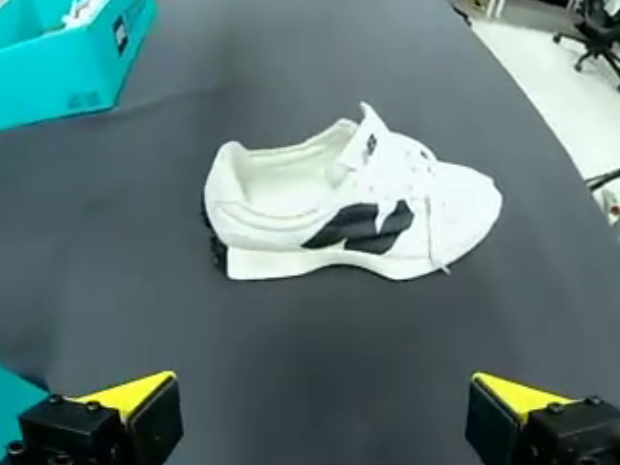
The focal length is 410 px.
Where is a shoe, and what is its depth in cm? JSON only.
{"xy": [360, 198], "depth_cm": 32.0}
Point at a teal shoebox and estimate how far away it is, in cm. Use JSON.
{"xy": [20, 73], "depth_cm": 41.6}
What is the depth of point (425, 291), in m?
0.375
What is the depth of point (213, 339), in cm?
33.1
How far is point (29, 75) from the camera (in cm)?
42.4
